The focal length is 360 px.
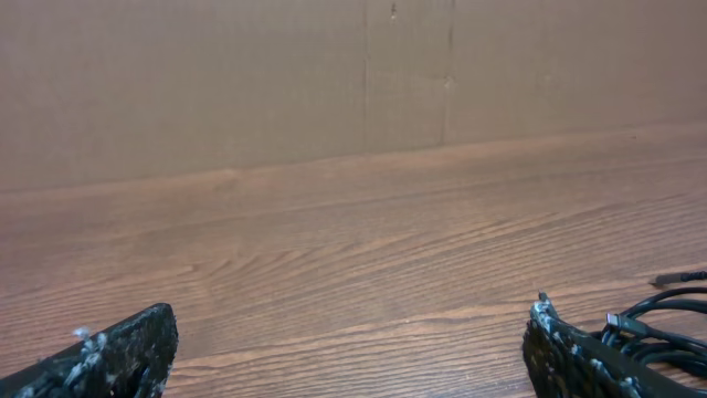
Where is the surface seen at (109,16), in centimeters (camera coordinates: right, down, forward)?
(-33.2, -24.9, 48.2)

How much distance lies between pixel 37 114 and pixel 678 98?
1152 millimetres

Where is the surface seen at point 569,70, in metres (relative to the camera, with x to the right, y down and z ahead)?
(0.394, -0.237, 0.653)

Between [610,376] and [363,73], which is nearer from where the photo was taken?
[610,376]

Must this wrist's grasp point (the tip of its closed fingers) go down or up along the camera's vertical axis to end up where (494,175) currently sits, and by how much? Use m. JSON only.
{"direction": "up", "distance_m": 0.071}

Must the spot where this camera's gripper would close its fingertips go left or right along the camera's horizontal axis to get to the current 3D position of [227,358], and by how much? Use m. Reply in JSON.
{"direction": "left", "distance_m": 0.101}

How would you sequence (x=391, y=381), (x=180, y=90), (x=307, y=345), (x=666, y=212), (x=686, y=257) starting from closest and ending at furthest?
(x=391, y=381)
(x=307, y=345)
(x=686, y=257)
(x=666, y=212)
(x=180, y=90)

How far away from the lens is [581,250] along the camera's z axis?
1.273 ft

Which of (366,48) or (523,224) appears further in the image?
(366,48)

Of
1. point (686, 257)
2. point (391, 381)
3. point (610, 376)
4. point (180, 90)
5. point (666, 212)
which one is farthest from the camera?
point (180, 90)

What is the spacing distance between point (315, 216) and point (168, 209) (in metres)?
0.206

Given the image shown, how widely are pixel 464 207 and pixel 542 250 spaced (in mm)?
113

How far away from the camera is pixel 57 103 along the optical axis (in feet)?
1.686

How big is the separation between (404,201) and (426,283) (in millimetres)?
160

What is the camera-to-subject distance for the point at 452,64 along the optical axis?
0.603 meters

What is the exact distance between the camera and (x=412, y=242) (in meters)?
0.409

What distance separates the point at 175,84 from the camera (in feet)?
1.747

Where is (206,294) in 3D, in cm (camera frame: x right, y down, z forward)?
(-14.4, 9.2, 34.5)

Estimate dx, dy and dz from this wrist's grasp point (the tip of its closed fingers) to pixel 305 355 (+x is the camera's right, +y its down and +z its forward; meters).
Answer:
(-0.038, 0.090, 0.189)

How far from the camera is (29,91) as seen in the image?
501mm

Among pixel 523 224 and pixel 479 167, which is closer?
pixel 523 224

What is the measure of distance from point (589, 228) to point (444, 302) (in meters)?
0.225

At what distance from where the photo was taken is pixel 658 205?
1.514ft

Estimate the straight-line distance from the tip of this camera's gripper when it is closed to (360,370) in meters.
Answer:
0.200

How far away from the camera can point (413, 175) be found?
0.557 metres

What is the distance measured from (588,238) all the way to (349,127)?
1.261ft

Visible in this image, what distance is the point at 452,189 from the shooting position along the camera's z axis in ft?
1.685
